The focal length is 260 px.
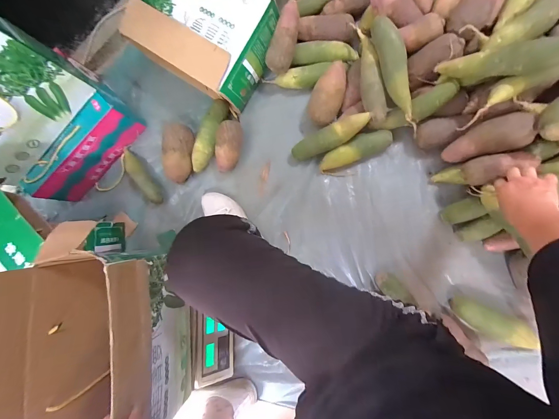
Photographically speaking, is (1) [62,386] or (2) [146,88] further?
(2) [146,88]

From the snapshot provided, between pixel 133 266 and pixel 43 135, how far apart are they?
54.2 cm

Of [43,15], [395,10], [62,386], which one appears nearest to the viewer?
[62,386]

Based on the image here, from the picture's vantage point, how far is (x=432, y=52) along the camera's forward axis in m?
0.586

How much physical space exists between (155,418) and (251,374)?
0.276m

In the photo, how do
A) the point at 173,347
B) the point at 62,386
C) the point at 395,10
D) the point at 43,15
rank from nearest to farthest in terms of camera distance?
the point at 62,386
the point at 173,347
the point at 395,10
the point at 43,15

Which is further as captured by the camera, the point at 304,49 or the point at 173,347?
the point at 304,49

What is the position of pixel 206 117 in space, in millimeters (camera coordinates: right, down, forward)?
(-209, -261, 734)

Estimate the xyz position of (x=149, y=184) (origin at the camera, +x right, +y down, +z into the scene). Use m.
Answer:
(-0.393, -0.076, 0.778)

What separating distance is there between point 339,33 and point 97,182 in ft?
2.801

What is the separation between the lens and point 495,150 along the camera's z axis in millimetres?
567

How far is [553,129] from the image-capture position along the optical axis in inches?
18.88

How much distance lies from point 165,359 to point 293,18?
2.773 feet

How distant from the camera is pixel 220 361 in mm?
698

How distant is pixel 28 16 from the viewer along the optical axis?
67.6 cm

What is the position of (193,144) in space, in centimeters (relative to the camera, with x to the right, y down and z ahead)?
(-25.2, -19.0, 75.3)

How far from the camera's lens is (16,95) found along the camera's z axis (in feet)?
1.882

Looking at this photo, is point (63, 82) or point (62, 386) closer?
point (62, 386)

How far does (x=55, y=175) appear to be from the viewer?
28.40 inches

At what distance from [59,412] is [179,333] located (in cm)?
21.9

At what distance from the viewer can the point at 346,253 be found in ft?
2.301

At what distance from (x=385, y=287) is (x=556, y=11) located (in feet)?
2.289

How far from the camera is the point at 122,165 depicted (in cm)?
80.9
